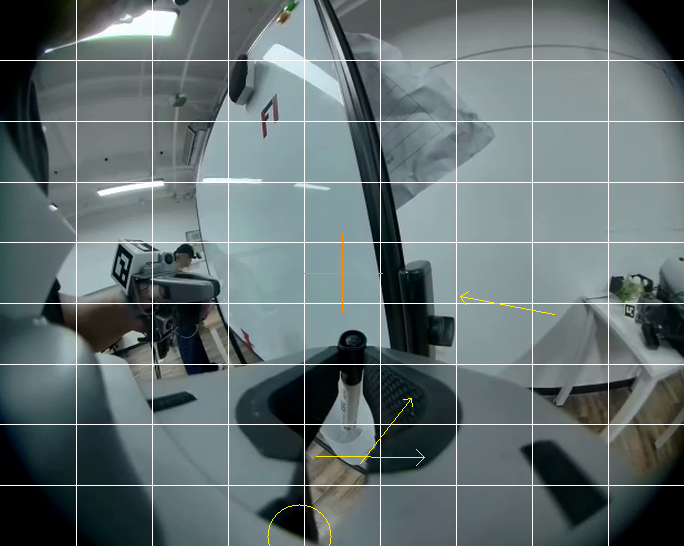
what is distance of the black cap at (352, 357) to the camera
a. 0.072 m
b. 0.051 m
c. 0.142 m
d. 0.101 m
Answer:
d
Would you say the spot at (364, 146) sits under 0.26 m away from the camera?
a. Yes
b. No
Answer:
a
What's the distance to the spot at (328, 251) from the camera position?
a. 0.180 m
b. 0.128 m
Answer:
a
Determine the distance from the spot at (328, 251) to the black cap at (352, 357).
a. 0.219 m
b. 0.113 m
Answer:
b
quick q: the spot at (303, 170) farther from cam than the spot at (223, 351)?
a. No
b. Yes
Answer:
a
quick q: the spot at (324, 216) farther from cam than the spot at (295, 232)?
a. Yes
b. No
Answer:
b
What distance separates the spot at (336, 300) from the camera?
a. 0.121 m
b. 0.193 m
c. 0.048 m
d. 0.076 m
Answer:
b
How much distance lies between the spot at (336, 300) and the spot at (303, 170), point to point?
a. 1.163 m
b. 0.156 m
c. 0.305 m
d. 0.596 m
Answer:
b
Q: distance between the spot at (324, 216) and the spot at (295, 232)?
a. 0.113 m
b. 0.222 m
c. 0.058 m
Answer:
c
